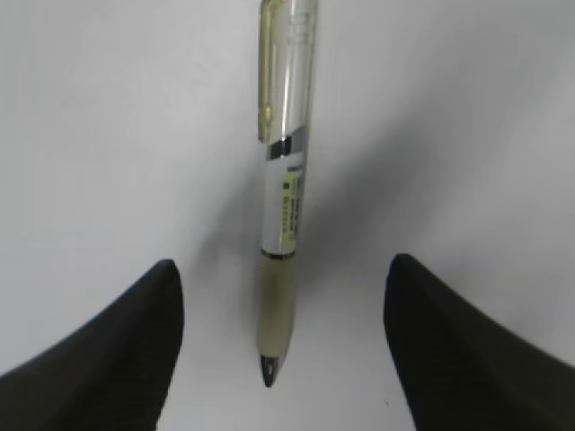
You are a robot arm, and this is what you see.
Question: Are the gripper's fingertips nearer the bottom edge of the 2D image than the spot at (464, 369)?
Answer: No.

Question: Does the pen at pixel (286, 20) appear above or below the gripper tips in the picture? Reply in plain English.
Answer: In the picture, the pen at pixel (286, 20) is above the gripper tips.

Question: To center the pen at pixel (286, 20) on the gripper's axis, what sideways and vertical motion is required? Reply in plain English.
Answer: The alignment correction needed for the pen at pixel (286, 20) in gripper coordinates is 0.001 m right and 0.068 m up.

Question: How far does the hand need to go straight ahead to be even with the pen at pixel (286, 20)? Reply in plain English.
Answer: In the gripper's forward direction, the gap from the tips to the pen at pixel (286, 20) measures 0.031 m.

